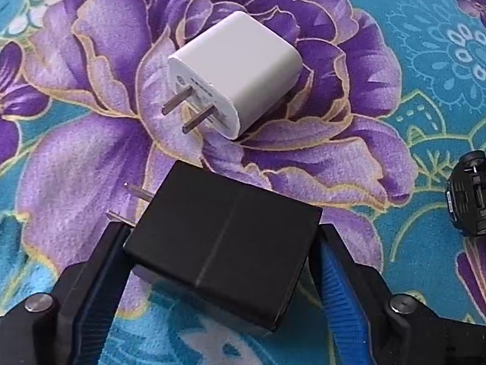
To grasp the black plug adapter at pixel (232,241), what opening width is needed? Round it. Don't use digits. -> Five centimetres.
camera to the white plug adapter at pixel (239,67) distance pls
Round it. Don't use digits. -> Fifteen centimetres.
